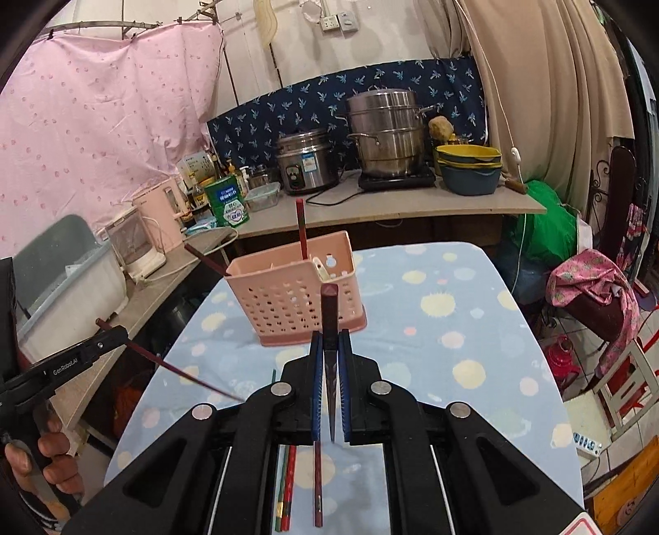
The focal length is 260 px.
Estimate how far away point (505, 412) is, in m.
0.221
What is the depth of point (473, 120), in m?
0.830
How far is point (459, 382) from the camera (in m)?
0.279
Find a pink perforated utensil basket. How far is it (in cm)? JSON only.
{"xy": [275, 287], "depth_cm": 35.2}
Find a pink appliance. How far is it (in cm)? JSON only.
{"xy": [161, 205], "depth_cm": 73.6}
